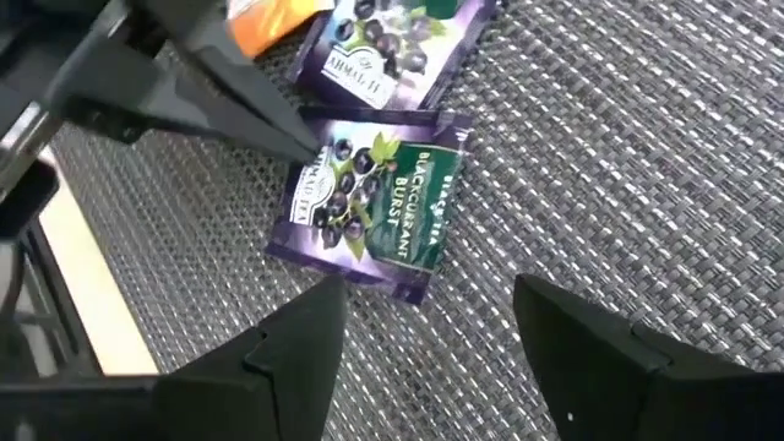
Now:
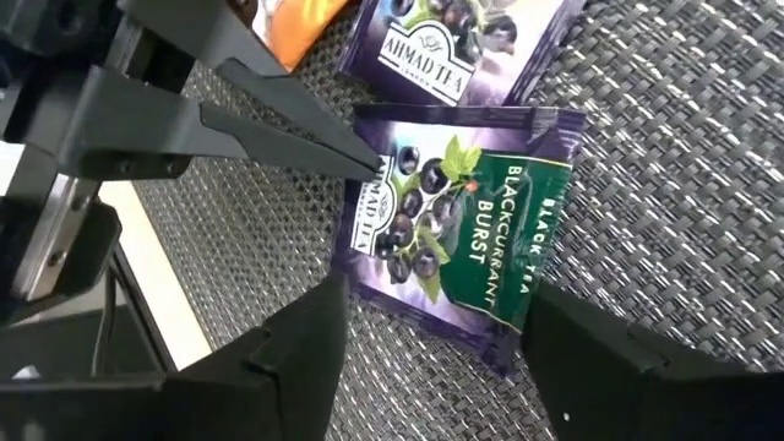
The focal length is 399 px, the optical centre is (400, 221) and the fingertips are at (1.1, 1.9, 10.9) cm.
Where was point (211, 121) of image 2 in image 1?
[184, 92]
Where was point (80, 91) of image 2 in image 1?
[74, 47]
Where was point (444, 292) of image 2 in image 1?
[367, 250]
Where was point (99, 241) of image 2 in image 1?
[33, 195]
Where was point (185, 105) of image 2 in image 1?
[163, 75]
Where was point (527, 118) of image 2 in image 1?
[433, 119]
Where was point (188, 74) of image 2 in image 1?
[159, 50]
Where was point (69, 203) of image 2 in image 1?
[21, 150]
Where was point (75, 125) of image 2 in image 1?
[64, 72]
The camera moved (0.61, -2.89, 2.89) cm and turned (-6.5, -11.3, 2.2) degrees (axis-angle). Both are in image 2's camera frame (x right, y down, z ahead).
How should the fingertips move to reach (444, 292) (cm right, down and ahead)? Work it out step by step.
Match in image 1: (367, 250)
Lens distortion: small
With the camera's turn undone = (367, 250) rotated by (6.5, 11.3, -2.2) degrees = (446, 204)
Parallax in y = 204 - 292 = -88 px
Pixels from centre = 204 - 221 = -17 px
Depth = (focal length * move down - pixels from centre * move ahead) / parallax = (399 * (-2.89) - (-17) * 2.89) / (-88) = (-1153.11 - (-49.13)) / (-88) = -1103.98 / (-88) = 12.5 cm
Right of the camera = (x - centre x) * depth / focal length = (444 - 400) * 12.5 / 399 = 1.4 cm
Down from the camera = (y - centre y) * depth / focal length = (292 - 221) * 12.5 / 399 = 2.2 cm
From the fingertips = (right, down, depth) - fingertips = (1.4, 2.2, 12.5) - (1.1, 1.9, 10.9) = (0.3, 0.3, 1.6) cm
Between the fingers? maybe
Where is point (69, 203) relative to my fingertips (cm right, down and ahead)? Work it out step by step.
Match in image 1: (21, 150)
Lens distortion: small
With the camera's turn undone = (21, 150) rotated by (6.5, 11.3, -2.2) degrees = (139, 128)
Parallax in y = 128 - 203 = -75 px
Pixels from centre = 128 - 221 = -93 px
Depth = (focal length * move down - pixels from centre * move ahead) / parallax = (399 * (-2.89) - (-93) * 2.89) / (-75) = (-1153.11 - (-268.77)) / (-75) = -884.34 / (-75) = 11.8 cm
Right of the camera ≈ -10.0 cm
Down from the camera ≈ -0.5 cm
From the fingertips = (right, down, depth) - fingertips = (-10.0, -0.5, 11.8) - (1.1, 1.9, 10.9) = (-11.1, -2.4, 0.9) cm
Between the fingers? no
